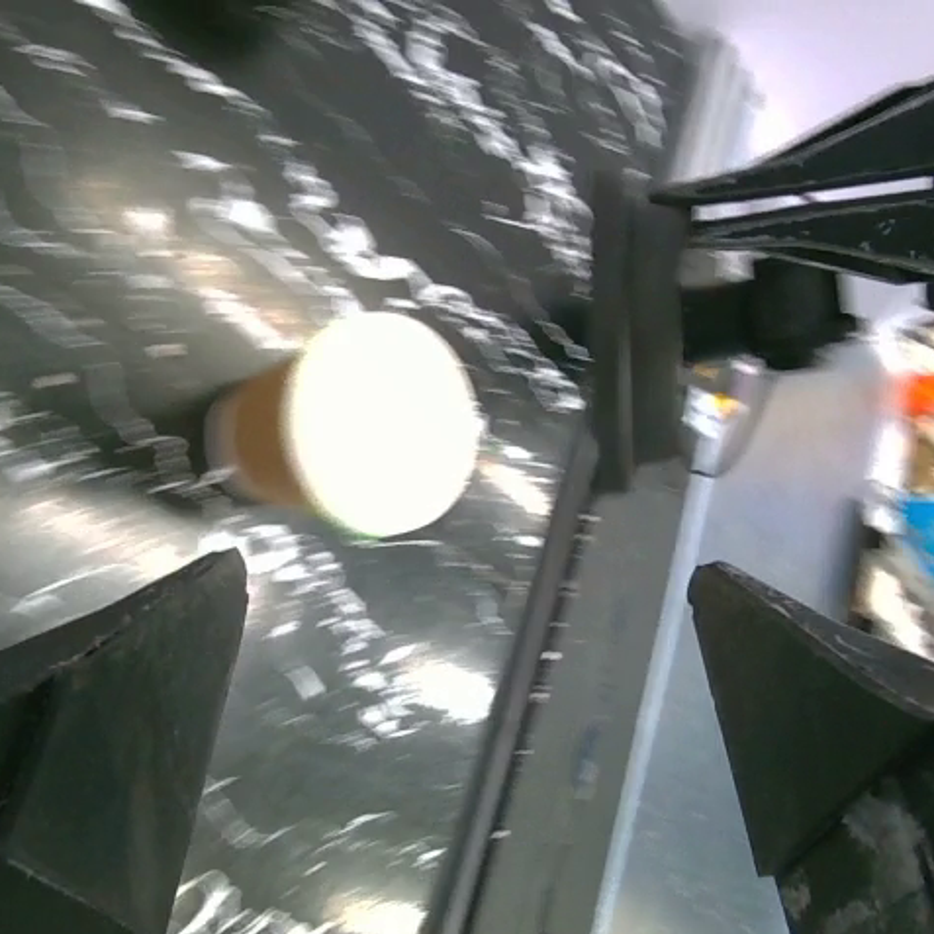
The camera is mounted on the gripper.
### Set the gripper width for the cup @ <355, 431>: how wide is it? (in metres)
0.107m

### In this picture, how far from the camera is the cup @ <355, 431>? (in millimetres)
293mm

